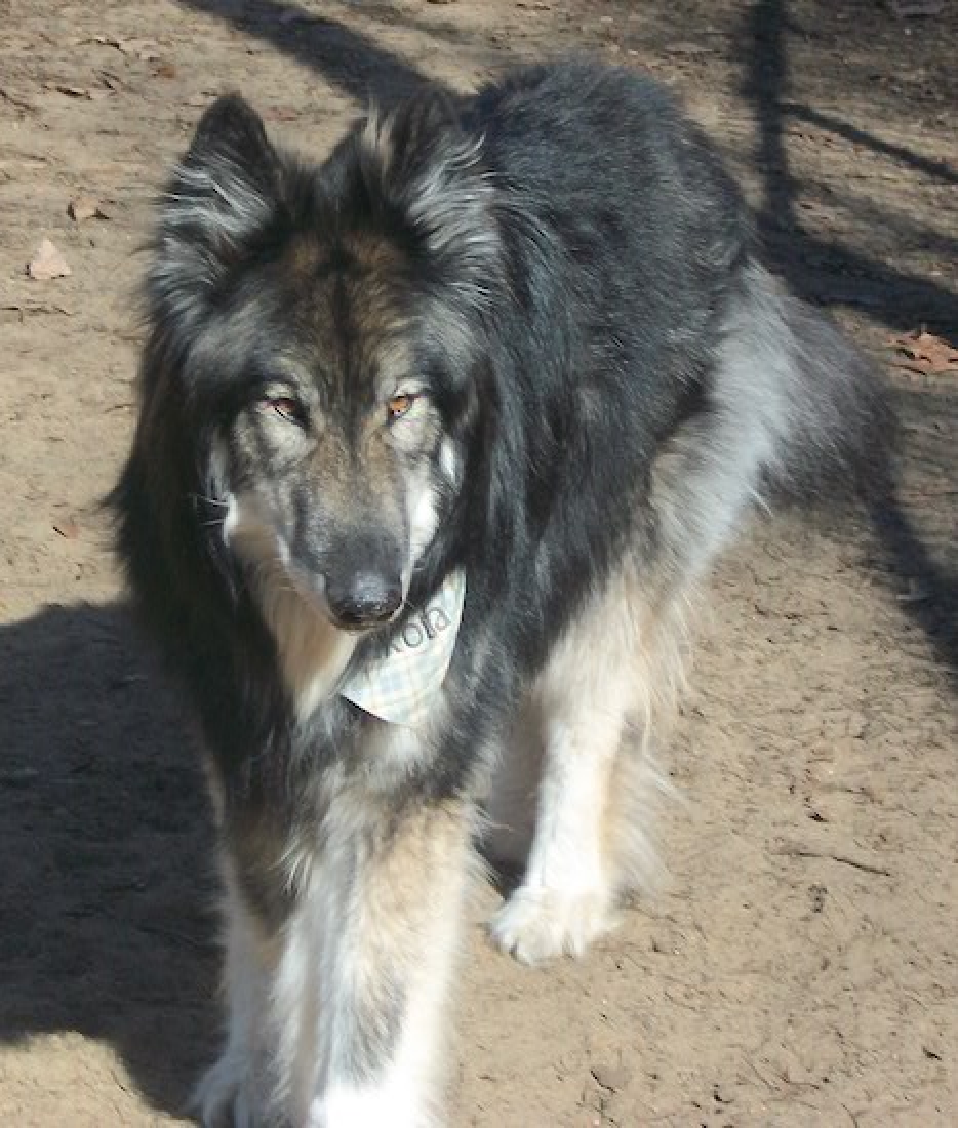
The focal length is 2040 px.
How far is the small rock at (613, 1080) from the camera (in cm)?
425.8
